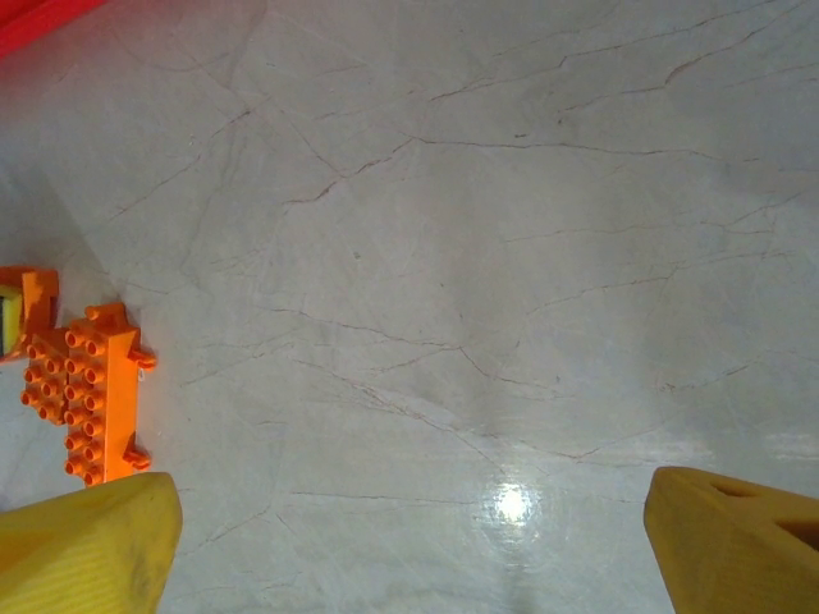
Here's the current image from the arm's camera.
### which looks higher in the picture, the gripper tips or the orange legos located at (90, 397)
The orange legos located at (90, 397).

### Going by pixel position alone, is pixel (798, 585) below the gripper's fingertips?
Yes.

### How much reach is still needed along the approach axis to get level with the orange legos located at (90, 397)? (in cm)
Approx. 15.4 centimetres.

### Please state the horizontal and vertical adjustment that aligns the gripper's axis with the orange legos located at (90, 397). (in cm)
Left by 17.3 centimetres, down by 9.1 centimetres.

